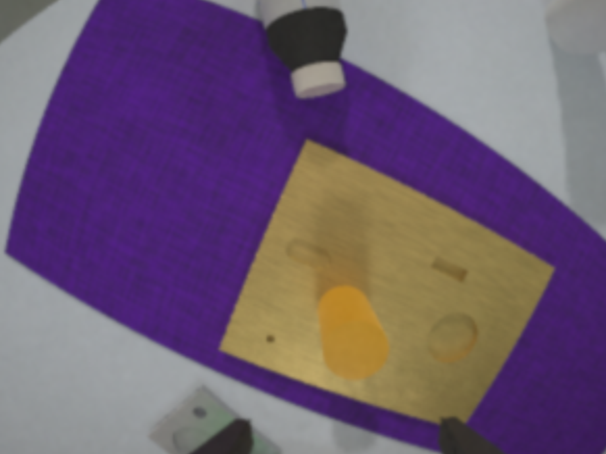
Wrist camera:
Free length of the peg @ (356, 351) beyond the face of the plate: 63mm
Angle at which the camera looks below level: 82°
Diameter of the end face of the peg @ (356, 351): 36mm
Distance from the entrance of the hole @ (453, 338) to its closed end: 7mm
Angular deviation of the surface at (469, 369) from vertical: 89°
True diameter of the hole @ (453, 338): 42mm
